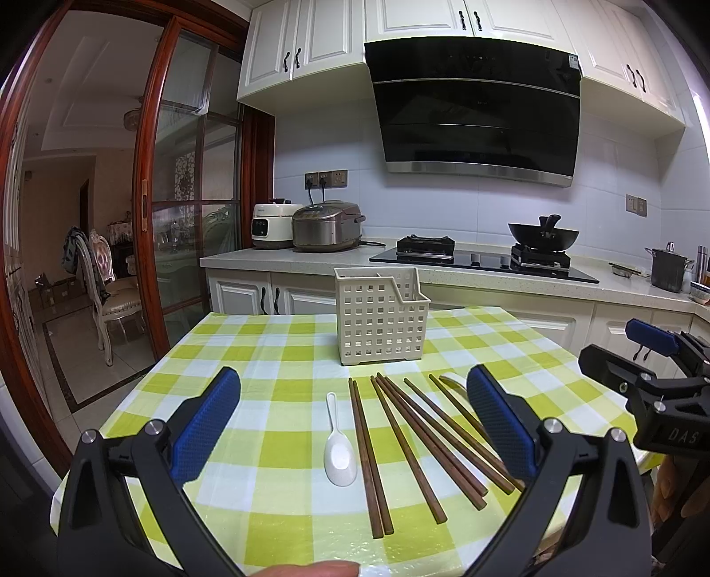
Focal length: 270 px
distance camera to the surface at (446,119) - 932 mm
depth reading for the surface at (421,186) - 1247 mm
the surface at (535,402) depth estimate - 307 mm
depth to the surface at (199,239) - 1246 mm
